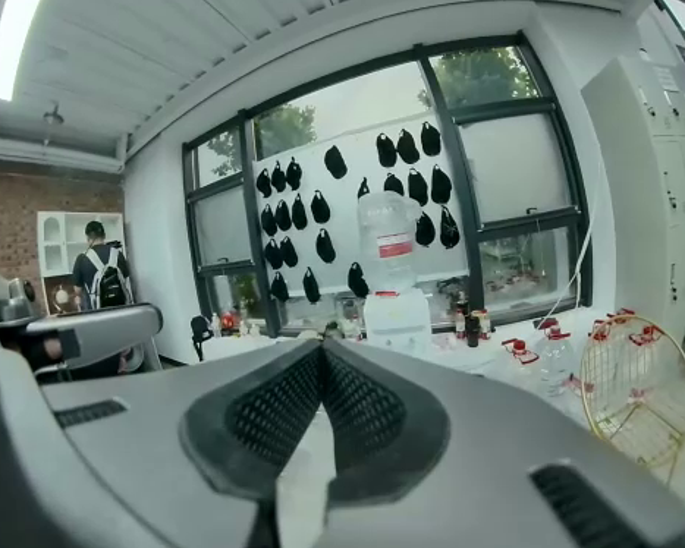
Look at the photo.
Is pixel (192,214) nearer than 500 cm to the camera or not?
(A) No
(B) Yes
B

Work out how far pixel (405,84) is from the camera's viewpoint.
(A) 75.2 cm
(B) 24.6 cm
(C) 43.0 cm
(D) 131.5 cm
D

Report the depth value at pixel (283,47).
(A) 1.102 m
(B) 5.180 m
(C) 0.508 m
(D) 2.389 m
A

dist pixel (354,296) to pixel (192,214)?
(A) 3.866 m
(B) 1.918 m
B

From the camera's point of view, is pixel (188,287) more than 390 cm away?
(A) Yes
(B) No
B

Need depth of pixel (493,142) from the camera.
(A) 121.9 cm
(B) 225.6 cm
A

